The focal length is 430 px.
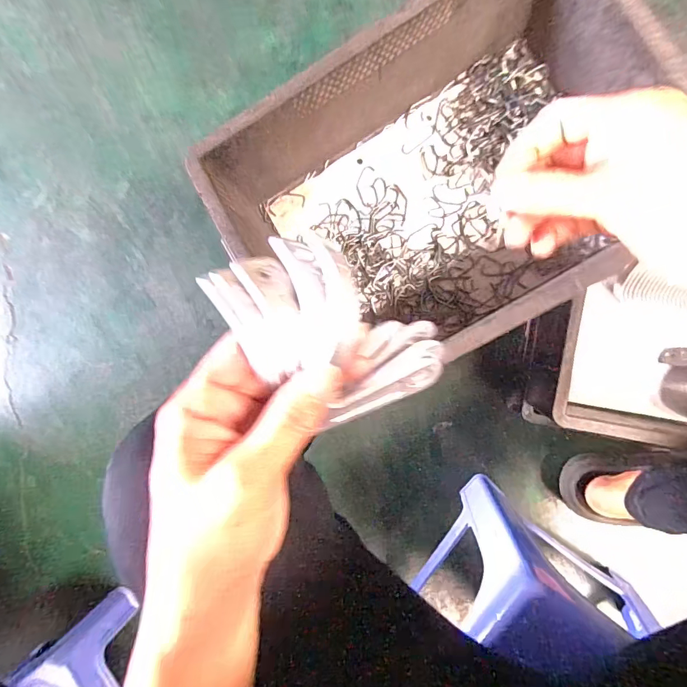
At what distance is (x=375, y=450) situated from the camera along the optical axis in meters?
0.667

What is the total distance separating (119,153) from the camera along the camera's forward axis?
765 millimetres

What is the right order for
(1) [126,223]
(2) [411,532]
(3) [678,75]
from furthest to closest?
(1) [126,223]
(2) [411,532]
(3) [678,75]

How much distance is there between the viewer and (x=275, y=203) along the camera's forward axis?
43.8cm

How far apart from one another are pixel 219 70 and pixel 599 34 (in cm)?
63.2

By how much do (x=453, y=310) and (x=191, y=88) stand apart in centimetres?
65.1

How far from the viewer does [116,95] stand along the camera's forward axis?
0.772m

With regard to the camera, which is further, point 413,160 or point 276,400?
point 413,160

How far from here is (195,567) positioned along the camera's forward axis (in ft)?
0.520

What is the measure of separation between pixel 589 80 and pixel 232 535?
1.410 feet

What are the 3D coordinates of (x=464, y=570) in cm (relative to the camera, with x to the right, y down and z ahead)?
(17.7, 33.2, 62.7)

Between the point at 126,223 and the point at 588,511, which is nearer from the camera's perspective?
the point at 588,511

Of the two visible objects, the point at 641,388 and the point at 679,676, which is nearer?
the point at 679,676

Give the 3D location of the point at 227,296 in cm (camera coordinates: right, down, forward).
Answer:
(-4.7, -1.9, 17.5)

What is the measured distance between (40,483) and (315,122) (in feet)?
2.718

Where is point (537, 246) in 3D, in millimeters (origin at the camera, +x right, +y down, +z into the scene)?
(99, -50, 219)

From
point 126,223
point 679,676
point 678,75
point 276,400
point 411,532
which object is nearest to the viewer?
point 276,400

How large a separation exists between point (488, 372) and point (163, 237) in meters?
0.591

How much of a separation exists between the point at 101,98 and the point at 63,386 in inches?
20.73

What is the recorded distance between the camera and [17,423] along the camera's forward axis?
0.778 m

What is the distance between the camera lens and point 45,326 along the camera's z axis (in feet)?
2.545

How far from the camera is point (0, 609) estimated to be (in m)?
0.789

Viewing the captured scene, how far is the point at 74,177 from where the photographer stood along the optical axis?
78.9 cm
